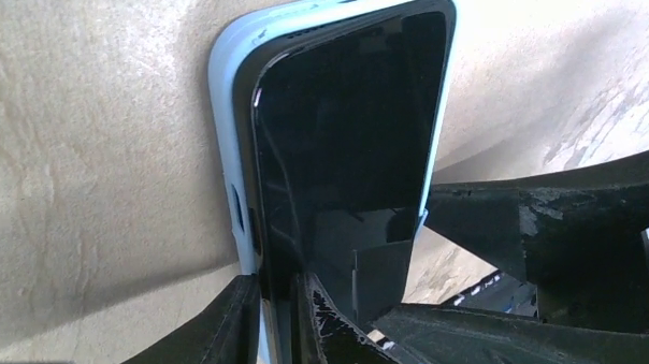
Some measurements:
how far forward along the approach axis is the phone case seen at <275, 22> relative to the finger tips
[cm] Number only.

1.8

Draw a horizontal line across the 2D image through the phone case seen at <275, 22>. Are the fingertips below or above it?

below

